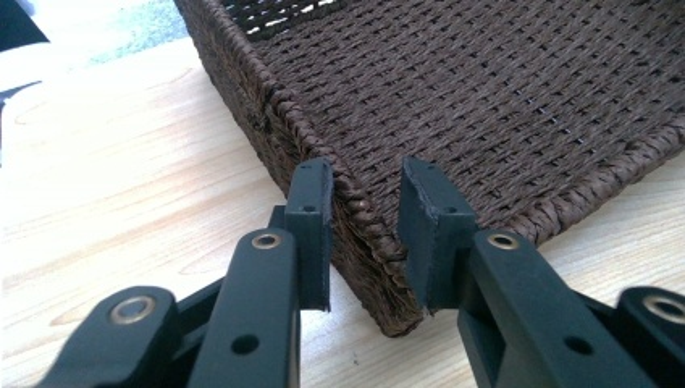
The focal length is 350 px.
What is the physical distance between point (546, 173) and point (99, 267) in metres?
0.289

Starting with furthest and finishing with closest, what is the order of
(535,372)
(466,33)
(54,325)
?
1. (466,33)
2. (54,325)
3. (535,372)

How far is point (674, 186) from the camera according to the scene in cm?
23.2

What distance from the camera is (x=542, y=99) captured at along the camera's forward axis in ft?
0.824

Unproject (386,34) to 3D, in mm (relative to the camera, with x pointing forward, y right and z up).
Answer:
(287, 36, 131)

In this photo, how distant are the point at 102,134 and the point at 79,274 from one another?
0.107 meters

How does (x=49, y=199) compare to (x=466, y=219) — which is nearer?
(x=466, y=219)

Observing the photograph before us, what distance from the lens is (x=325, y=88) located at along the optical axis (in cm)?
26.2

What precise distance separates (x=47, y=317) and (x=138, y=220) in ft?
0.237

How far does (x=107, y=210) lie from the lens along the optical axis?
0.235 metres

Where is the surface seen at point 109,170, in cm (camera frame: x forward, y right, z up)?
(24.9, -16.7, 1.7)

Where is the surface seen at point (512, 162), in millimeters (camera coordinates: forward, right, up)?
(229, 111, 21)

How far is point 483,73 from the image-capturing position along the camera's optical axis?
264 mm

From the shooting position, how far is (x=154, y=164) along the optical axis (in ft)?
0.820

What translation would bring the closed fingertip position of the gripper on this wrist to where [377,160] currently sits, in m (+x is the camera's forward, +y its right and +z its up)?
(0.120, 0.013, 0.024)

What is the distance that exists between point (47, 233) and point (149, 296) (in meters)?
0.231

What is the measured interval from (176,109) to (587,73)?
314mm

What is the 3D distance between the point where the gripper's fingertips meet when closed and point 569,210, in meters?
0.078

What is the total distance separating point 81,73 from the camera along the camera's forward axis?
29.1 cm

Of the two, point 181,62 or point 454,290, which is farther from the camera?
point 181,62

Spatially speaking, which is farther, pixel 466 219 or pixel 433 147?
pixel 433 147

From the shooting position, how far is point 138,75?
28.9 centimetres

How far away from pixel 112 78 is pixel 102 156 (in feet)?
0.254

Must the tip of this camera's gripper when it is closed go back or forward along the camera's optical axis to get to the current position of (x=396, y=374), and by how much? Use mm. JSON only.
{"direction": "forward", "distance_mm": 77}

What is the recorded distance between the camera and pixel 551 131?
238 mm

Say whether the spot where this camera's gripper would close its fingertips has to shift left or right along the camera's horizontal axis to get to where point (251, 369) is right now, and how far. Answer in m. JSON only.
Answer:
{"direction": "left", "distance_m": 0.022}

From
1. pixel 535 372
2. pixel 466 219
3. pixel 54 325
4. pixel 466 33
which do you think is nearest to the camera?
pixel 535 372
